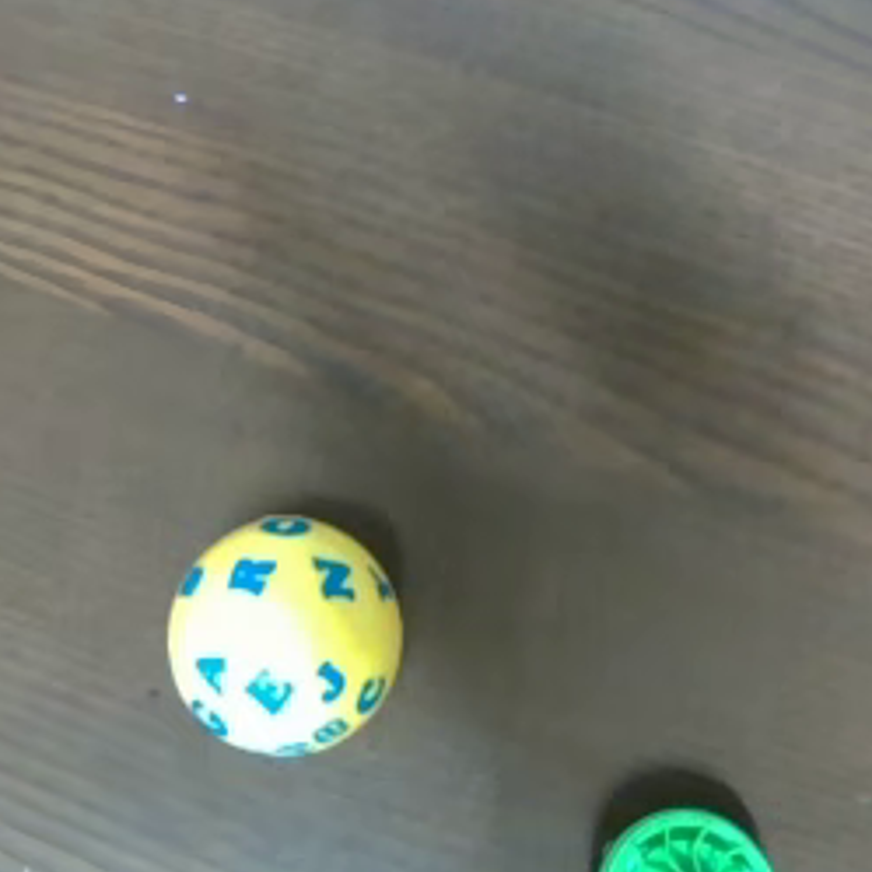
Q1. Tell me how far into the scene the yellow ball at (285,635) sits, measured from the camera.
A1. Maybe 11.7 in.

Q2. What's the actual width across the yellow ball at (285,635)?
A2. Just about 2.5 in.

